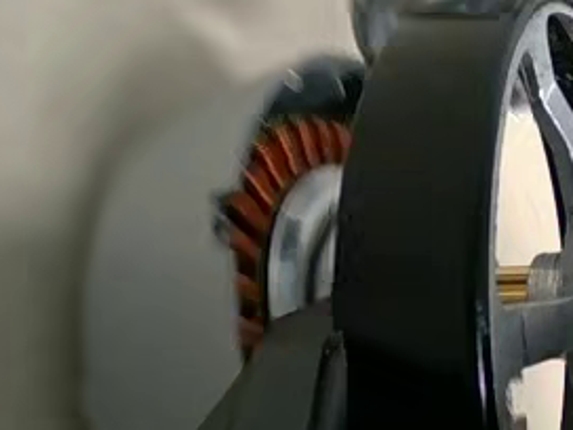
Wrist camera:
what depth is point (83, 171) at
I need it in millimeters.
I'd say 127 millimeters.
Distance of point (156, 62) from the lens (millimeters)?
Depth: 148 millimeters.
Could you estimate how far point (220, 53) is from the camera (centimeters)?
16.4 centimeters, roughly.
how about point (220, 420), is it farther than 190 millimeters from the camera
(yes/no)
no
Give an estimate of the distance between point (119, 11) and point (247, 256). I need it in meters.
That's roughly 0.055 meters.
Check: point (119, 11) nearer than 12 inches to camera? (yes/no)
yes
